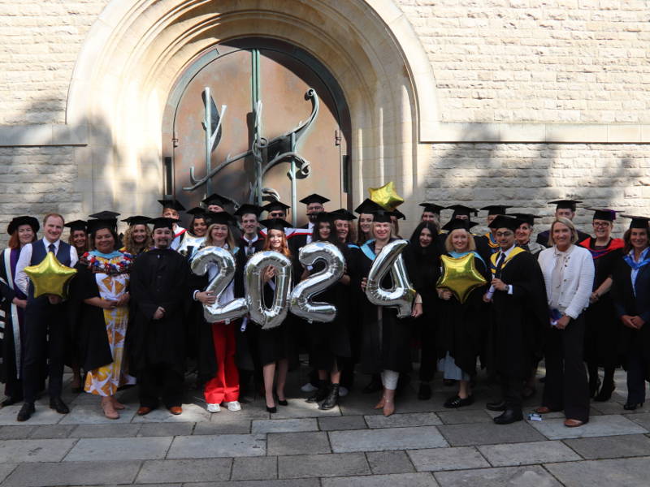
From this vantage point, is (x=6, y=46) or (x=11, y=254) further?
(x=6, y=46)

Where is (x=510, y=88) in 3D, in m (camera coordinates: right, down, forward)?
(2.78, -2.31, 8.91)

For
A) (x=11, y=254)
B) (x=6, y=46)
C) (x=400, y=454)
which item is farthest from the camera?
(x=6, y=46)

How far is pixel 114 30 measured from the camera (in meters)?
8.55

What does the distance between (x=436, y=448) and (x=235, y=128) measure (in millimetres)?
6531

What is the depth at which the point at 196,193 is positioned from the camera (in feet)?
31.8

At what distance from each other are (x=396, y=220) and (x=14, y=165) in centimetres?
565

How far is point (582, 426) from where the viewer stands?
517cm

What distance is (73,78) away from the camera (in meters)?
8.47

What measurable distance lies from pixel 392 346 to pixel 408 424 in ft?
2.31

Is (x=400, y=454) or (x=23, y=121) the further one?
(x=23, y=121)

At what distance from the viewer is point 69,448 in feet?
15.6

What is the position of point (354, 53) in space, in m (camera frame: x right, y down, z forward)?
(0.47, -2.99, 9.41)

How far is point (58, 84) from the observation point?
27.9ft

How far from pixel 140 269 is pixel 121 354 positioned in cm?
86

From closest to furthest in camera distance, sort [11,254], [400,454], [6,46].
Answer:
[400,454]
[11,254]
[6,46]

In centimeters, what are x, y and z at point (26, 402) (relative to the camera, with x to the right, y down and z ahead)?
(-278, 148, 554)

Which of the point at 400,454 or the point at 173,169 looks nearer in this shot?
the point at 400,454

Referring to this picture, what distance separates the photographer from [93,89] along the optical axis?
8.56m

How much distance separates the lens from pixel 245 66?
31.9 ft

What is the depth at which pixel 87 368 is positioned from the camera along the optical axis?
5.47 meters

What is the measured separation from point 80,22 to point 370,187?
16.1 feet

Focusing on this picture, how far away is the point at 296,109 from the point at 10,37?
4263 mm
